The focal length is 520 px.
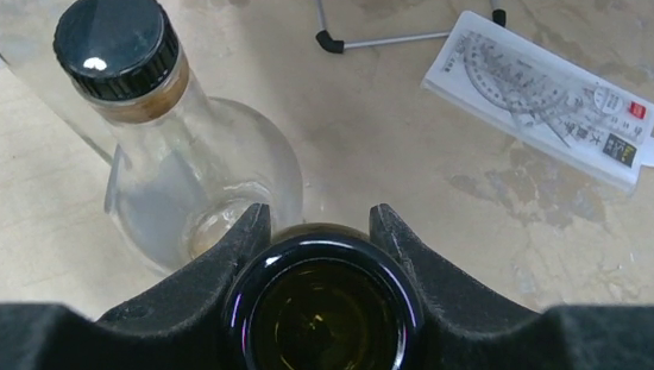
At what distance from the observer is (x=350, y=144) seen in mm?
389

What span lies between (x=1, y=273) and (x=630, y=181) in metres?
0.455

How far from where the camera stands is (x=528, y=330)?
0.042m

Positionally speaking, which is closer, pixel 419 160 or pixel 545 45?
pixel 419 160

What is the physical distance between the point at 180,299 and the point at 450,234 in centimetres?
30.8

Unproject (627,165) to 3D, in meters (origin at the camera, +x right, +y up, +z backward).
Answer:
(0.226, 0.015, -0.387)

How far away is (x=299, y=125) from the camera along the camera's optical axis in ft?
1.288

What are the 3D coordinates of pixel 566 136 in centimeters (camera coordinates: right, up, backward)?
(18.3, 3.8, -39.2)

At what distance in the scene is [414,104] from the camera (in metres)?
0.401

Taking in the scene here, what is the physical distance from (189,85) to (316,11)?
0.974ft

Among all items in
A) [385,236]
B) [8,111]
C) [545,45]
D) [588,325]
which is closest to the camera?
[588,325]

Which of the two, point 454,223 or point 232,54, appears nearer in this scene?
point 454,223

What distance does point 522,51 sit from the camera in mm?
411

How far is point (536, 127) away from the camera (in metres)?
0.395

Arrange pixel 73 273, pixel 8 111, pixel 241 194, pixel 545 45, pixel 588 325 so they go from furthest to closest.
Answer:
pixel 545 45 → pixel 8 111 → pixel 73 273 → pixel 241 194 → pixel 588 325

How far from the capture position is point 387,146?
1.277 feet

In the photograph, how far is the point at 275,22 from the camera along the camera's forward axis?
422 mm

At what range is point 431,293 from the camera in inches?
3.37

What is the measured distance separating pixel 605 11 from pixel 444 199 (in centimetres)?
23.0

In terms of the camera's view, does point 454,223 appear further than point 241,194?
Yes

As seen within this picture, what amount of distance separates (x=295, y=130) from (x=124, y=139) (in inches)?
9.36

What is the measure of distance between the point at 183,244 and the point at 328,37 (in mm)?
246

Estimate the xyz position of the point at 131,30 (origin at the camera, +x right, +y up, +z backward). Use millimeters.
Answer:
(-48, 38, -124)
